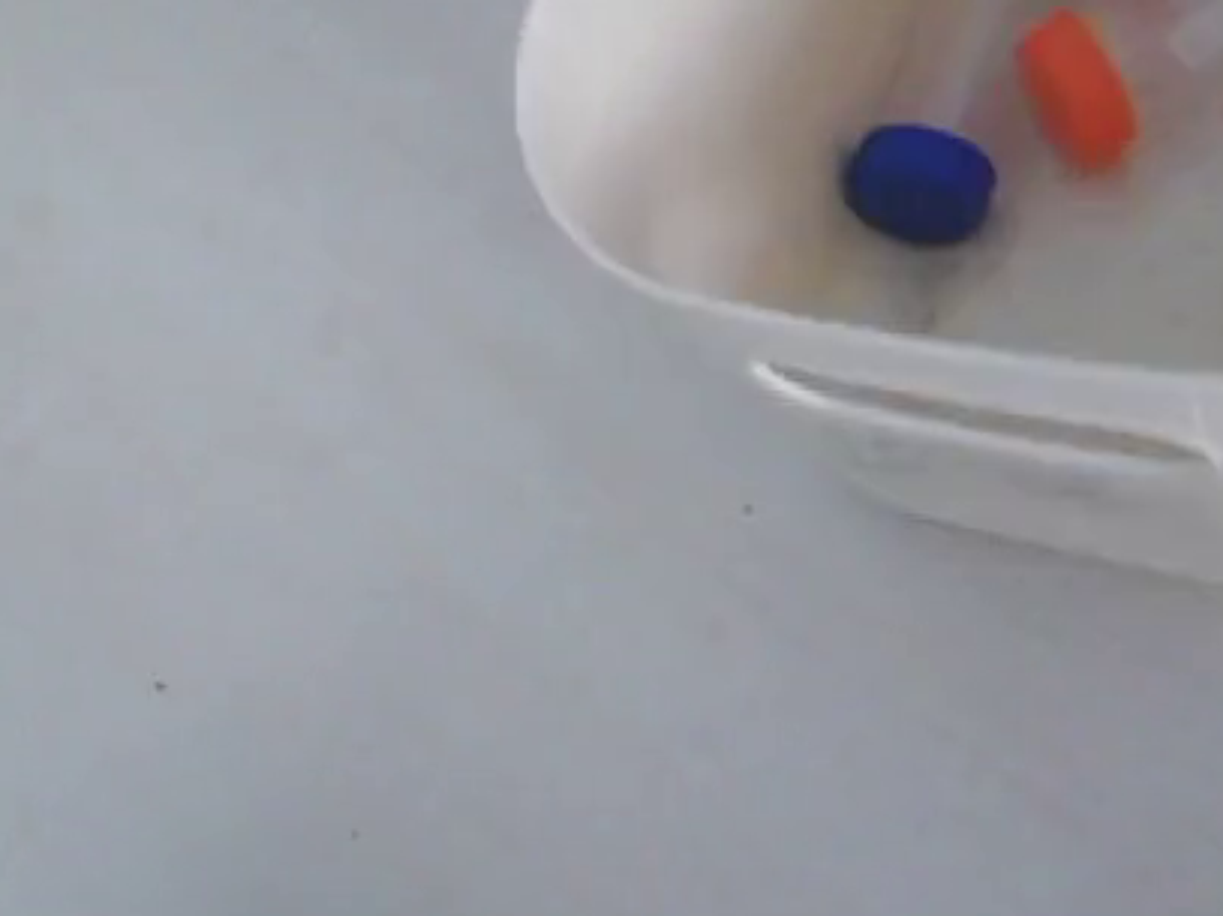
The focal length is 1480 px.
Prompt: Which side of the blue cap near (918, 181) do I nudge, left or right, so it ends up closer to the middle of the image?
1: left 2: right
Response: 2

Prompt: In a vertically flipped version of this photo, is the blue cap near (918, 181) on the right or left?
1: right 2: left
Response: 1

